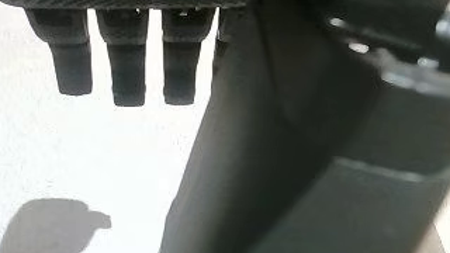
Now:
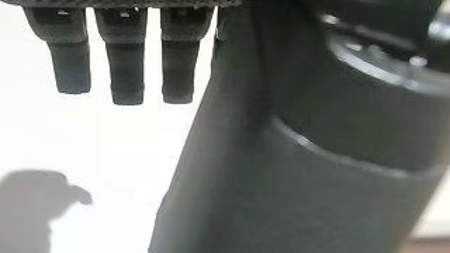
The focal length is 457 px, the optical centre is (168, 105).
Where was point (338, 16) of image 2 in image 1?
on the gripper
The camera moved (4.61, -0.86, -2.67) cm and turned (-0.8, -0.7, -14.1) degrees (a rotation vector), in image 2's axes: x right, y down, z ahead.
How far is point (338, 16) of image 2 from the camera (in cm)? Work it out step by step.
Same point in image 1: it moves with the camera, so can't triangulate
Estimated depth: about 6.0 cm
